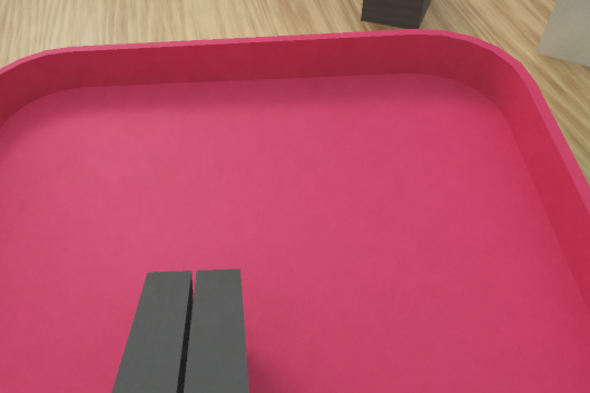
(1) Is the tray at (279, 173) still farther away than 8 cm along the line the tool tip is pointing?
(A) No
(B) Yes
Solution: A
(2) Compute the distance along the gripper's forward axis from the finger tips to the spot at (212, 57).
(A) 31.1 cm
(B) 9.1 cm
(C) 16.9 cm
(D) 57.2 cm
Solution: B
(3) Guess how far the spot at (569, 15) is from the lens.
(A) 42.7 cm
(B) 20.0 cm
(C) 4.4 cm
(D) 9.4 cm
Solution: B
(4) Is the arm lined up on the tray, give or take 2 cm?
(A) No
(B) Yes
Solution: A
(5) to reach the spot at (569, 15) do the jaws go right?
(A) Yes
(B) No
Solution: A
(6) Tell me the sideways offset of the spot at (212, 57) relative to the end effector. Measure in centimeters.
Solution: 0.3 cm to the right.
